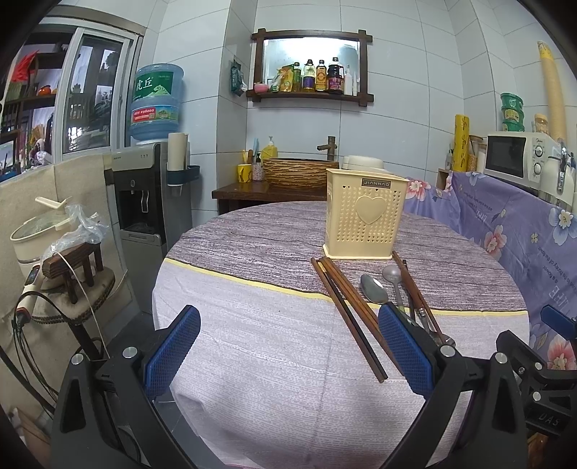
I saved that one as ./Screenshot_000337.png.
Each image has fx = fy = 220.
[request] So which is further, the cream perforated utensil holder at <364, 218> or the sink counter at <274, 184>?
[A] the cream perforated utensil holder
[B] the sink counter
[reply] [B] the sink counter
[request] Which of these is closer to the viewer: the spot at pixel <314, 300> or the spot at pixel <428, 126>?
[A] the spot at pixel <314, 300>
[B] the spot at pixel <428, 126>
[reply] [A] the spot at pixel <314, 300>
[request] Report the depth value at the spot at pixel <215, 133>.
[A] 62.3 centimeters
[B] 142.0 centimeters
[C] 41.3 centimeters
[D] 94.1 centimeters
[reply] [D] 94.1 centimeters
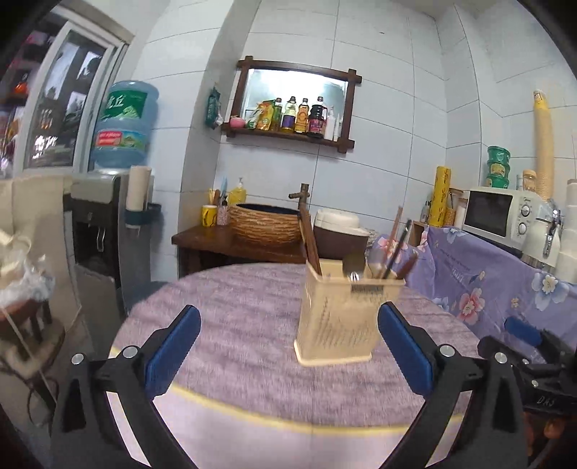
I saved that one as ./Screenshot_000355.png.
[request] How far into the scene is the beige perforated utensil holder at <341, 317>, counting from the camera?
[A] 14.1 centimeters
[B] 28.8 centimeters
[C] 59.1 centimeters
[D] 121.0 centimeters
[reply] [B] 28.8 centimeters
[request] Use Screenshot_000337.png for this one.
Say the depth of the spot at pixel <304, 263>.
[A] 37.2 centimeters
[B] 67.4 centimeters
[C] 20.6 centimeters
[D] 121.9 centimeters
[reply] [A] 37.2 centimeters
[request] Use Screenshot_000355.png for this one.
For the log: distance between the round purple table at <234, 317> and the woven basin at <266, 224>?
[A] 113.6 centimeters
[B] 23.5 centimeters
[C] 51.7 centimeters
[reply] [C] 51.7 centimeters
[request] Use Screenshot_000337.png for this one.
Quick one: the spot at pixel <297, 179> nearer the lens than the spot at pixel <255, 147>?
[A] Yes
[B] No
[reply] [A] Yes
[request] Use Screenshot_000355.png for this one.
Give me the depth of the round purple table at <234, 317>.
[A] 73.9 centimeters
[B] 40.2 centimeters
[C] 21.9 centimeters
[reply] [B] 40.2 centimeters
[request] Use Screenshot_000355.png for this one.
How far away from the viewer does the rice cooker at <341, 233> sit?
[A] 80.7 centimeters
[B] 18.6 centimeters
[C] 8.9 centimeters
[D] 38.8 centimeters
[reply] [A] 80.7 centimeters
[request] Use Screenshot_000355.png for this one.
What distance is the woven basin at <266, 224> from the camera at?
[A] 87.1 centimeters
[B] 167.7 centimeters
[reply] [A] 87.1 centimeters
